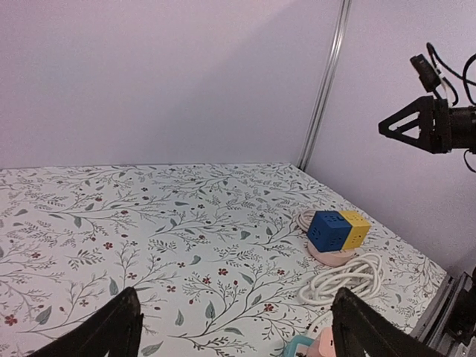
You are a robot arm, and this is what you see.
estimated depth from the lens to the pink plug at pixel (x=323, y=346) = 21.7 centimetres.
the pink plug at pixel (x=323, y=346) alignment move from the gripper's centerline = Right by 9.2 centimetres, then down by 17.0 centimetres.
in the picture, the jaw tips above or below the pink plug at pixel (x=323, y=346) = Above.
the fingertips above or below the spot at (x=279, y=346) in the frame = Above.
